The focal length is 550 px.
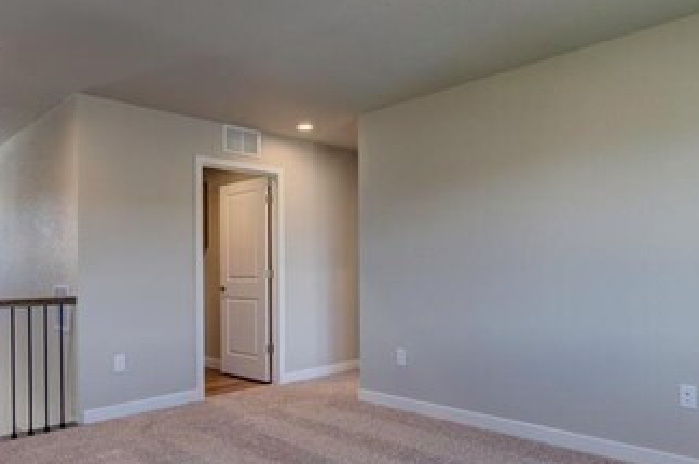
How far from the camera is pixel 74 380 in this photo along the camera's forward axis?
3.95 m

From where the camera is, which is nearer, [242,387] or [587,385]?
[587,385]

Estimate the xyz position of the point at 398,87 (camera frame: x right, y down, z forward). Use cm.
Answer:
(34, -101, 405)

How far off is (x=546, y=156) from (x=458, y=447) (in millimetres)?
1871

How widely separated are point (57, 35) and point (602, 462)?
3.79m

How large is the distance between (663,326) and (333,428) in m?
2.11

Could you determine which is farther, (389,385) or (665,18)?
(389,385)

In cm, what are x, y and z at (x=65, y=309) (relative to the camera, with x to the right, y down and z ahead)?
(-212, 60, 410)

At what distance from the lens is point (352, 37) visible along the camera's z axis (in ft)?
10.4

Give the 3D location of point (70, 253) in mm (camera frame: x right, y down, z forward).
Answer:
(-2086, 181, 4127)

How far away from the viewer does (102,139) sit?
4.18 m

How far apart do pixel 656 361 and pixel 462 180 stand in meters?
1.69

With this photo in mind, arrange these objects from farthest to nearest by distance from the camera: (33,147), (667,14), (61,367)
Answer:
(33,147) > (61,367) > (667,14)

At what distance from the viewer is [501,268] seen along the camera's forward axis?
3667 millimetres

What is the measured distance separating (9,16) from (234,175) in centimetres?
325

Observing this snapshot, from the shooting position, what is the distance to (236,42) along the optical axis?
321 cm

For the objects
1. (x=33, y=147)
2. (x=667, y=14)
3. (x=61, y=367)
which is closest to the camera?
(x=667, y=14)

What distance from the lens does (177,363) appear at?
4439mm

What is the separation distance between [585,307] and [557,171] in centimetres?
84

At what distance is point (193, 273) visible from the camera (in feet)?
15.0

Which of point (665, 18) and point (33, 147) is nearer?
point (665, 18)

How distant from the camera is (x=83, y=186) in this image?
160 inches

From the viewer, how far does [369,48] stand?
3.33 metres
